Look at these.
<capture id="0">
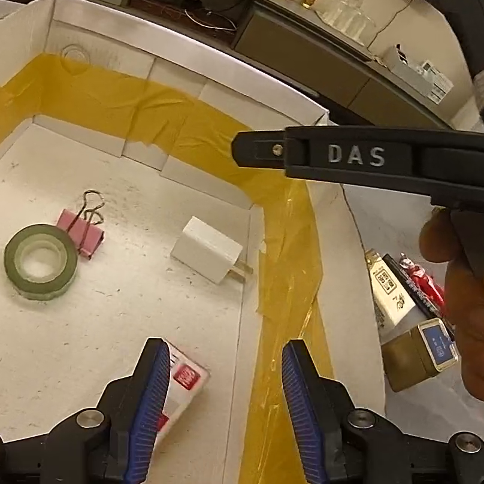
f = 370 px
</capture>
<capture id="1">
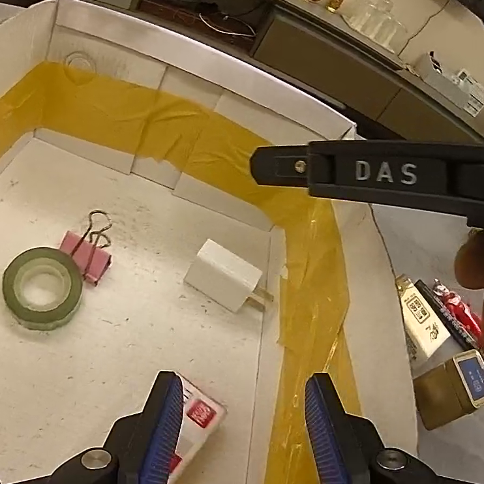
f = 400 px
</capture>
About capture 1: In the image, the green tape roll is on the left.
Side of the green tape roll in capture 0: left.
